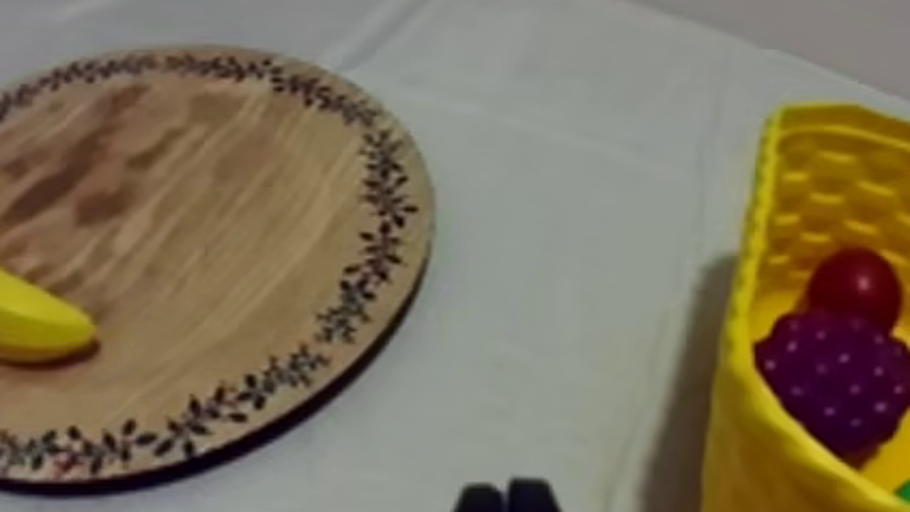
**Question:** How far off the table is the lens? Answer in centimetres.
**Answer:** 26.1 cm

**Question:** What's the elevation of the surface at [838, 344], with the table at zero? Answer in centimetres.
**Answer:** 4.3 cm

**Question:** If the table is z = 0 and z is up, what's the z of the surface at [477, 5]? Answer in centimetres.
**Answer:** 0.0 cm

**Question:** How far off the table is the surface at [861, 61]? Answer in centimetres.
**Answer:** 1.6 cm

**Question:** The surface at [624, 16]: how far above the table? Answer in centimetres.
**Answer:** 0.0 cm

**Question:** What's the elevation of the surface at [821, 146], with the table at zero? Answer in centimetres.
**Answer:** 8.2 cm

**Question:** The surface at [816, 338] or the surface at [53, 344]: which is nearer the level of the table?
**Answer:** the surface at [53, 344]

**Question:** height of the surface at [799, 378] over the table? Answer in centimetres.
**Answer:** 4.0 cm

